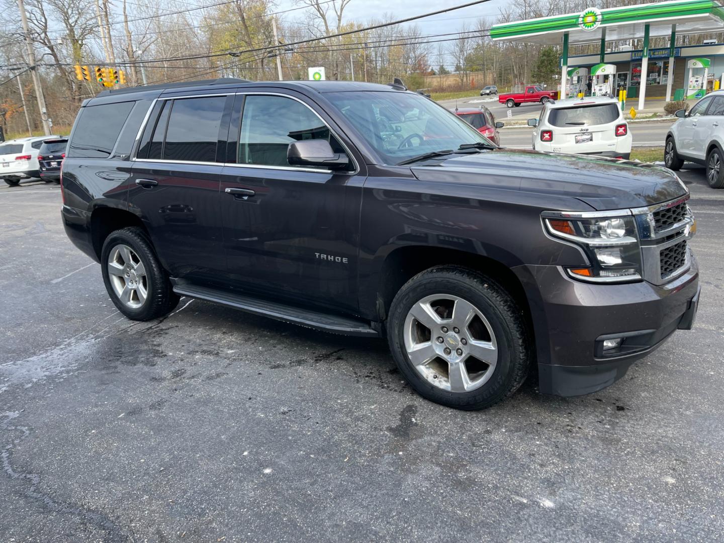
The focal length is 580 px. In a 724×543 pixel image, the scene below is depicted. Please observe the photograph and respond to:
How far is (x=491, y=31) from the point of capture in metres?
34.4

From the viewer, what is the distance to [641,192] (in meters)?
2.98

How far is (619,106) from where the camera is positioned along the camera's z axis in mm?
11812

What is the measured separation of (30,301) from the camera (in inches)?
248

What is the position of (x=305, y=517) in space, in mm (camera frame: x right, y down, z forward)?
(-253, 1107, 2600)

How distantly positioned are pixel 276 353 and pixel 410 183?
184cm

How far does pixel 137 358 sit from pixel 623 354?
137 inches

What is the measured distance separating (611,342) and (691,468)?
0.69 meters

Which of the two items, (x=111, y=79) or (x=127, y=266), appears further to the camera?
(x=111, y=79)

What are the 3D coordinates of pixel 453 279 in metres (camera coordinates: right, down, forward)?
(0.51, 0.04, 3.21)

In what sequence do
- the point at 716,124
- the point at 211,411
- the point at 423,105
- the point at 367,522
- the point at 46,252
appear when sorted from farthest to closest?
the point at 716,124
the point at 46,252
the point at 423,105
the point at 211,411
the point at 367,522

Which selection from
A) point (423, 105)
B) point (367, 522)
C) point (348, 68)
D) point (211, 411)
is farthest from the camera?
point (348, 68)

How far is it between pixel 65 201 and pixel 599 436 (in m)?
5.03

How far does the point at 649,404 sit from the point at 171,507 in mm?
2697

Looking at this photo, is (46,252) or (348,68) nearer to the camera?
(46,252)

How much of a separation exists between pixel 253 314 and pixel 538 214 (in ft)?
10.4

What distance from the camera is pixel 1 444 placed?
11.0 feet

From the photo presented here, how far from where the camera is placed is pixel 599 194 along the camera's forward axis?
2.88m

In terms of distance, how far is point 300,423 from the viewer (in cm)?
340

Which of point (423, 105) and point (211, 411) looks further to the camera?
point (423, 105)

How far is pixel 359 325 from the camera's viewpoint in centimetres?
384

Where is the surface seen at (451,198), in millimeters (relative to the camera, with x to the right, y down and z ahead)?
(492, -401, 3162)

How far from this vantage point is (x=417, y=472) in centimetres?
287
